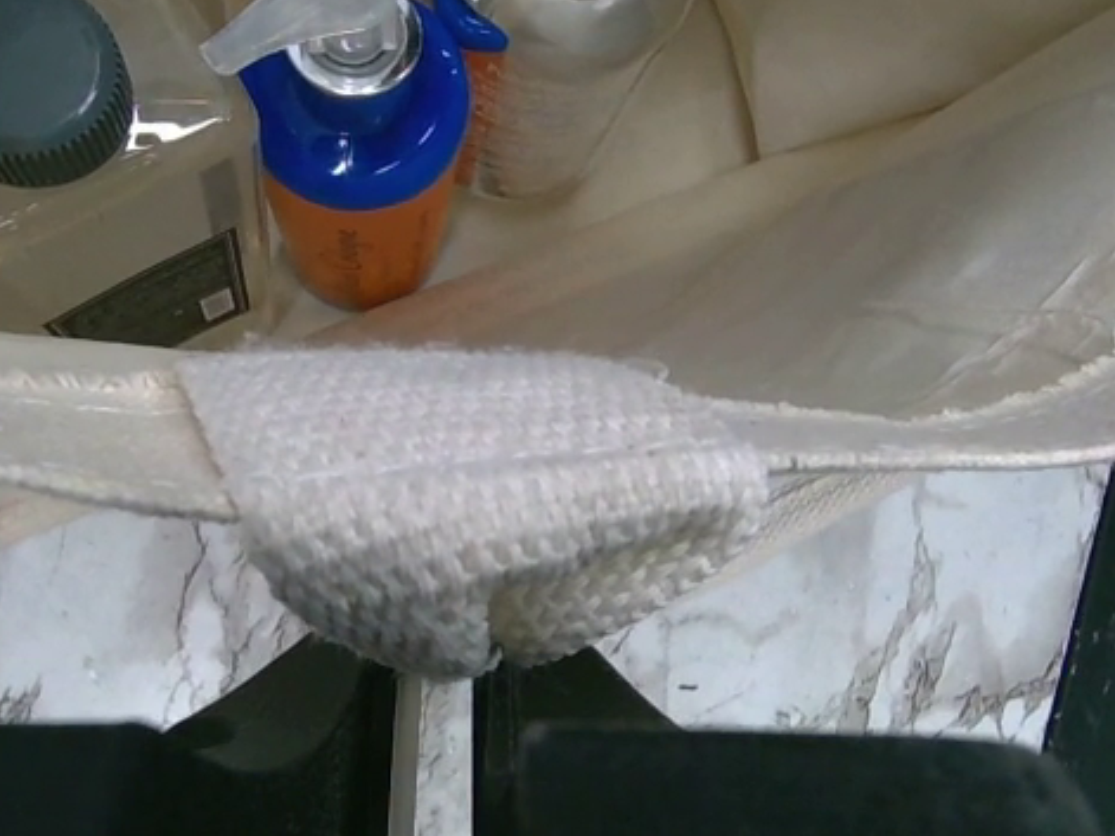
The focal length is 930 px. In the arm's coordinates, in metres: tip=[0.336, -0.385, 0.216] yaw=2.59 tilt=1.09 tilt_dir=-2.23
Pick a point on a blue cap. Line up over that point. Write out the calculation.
Blue cap: pixel (17, 81)
Spot straight below the gripper: (458, 558)
Gap right in the picture ≈ -0.077 m
Gap up in the picture ≈ 0.084 m
Picture right, in the arm's axes = (cos(yaw), sin(yaw)) = (cos(2.59), sin(2.59)) = (-0.852, 0.524)
Picture up, in the arm's axes = (-sin(yaw), cos(yaw)) = (-0.524, -0.852)
Move = gap right × picture right + gap up × picture up = -0.077 × (-0.852, 0.524) + 0.084 × (-0.524, -0.852) = (0.022, -0.112) m
Target = tip + move = (0.336, -0.385) + (0.022, -0.112) = (0.358, -0.497) m
Distance to move = √(0.022² + (-0.112)²) = 0.114 m
Lined up before moving (within 0.02 m)? 0.114 ≥ 0.02, so no
